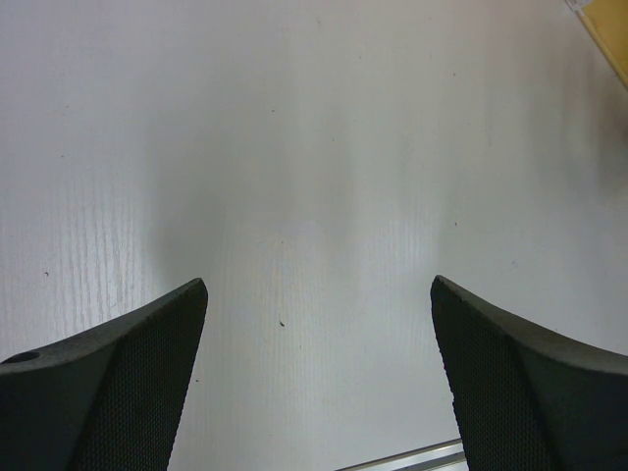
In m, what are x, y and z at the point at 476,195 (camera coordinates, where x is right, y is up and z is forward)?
(0.149, 0.039, 0.365)

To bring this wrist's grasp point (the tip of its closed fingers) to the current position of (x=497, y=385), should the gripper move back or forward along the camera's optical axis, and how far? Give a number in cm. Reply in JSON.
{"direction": "back", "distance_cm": 5.7}

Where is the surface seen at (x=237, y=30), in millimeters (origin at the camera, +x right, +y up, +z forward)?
(-60, 151, 280)

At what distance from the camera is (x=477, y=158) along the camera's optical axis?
36.4cm

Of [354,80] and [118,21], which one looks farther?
[354,80]

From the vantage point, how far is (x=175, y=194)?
0.267 metres

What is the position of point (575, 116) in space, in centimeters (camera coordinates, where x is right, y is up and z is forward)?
(27.8, 13.1, 41.3)

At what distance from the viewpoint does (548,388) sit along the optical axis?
0.234 feet

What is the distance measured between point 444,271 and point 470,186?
0.084 metres

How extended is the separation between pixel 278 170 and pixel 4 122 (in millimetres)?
173

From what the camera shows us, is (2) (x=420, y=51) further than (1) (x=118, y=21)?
Yes

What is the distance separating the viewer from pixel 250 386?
29.0 cm

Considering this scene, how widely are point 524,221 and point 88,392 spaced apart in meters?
0.407

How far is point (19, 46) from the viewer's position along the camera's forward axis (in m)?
0.233

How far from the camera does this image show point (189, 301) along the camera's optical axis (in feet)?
0.428

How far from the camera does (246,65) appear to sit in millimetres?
283

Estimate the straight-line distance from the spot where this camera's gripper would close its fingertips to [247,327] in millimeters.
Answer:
156

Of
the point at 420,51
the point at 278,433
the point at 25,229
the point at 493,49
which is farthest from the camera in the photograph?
the point at 493,49

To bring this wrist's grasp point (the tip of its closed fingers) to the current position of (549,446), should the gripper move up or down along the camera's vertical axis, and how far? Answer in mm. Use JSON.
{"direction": "down", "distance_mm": 21}

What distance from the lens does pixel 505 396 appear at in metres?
0.088

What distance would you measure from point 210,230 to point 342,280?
0.113m

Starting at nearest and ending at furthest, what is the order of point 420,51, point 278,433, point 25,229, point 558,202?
point 25,229, point 278,433, point 420,51, point 558,202

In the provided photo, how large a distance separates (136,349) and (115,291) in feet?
0.609

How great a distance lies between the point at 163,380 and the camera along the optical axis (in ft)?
0.357

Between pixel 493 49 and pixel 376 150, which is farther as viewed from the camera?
pixel 493 49

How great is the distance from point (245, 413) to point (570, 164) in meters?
0.409

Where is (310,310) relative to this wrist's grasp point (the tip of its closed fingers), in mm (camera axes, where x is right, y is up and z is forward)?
(-5, -40, 157)
